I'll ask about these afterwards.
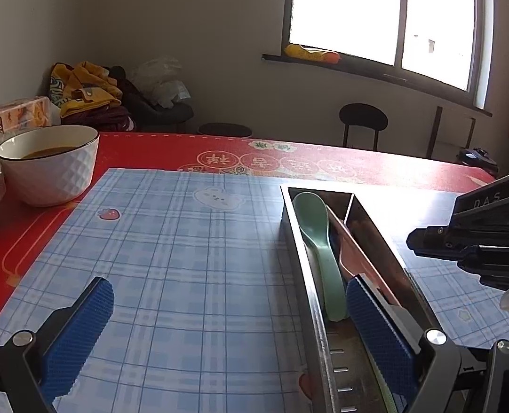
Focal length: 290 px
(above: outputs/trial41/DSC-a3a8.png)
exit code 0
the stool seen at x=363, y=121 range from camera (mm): 1255
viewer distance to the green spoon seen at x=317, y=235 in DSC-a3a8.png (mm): 267
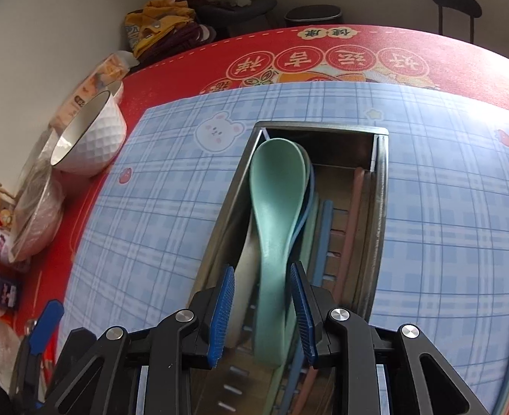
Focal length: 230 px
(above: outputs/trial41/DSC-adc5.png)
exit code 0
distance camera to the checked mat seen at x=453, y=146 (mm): 147
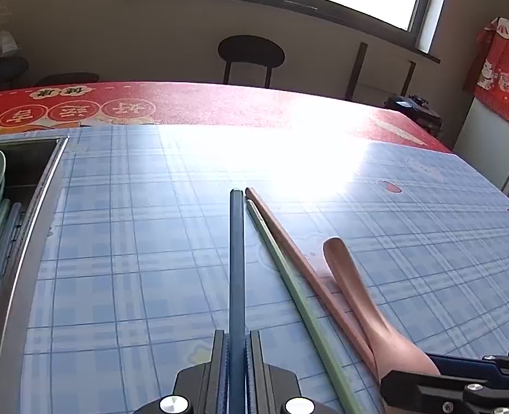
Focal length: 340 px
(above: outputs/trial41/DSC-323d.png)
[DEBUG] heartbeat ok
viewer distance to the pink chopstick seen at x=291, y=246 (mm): 228
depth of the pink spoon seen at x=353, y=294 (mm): 194
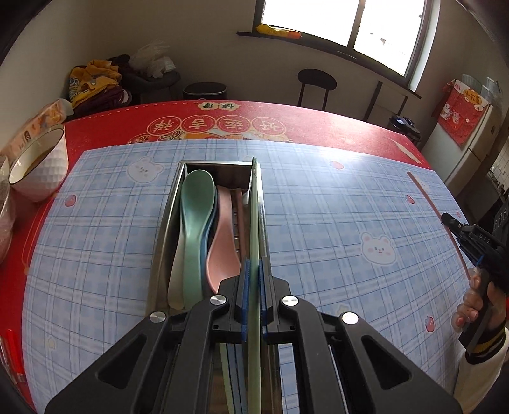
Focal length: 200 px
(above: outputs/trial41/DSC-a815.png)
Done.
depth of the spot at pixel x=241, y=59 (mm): 863
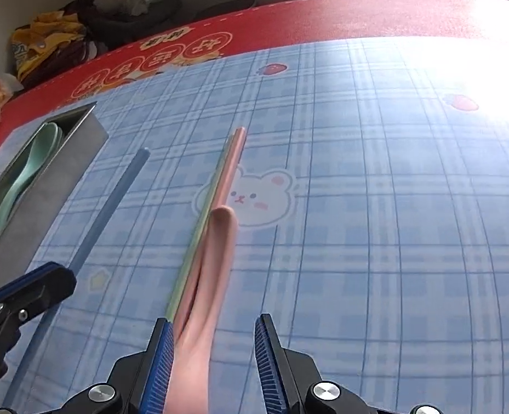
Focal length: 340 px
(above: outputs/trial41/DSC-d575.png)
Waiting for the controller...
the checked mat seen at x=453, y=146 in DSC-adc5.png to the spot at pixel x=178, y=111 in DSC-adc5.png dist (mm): 327
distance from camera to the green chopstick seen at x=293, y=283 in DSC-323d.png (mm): 200
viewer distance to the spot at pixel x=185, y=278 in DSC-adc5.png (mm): 176
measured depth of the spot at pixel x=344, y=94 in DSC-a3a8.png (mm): 1270
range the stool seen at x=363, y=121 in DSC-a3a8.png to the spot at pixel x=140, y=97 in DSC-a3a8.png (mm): 979
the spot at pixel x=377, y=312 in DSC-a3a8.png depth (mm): 84
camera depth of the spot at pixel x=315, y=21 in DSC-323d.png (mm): 1250
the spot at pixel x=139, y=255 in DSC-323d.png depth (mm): 199
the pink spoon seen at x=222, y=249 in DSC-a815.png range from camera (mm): 176
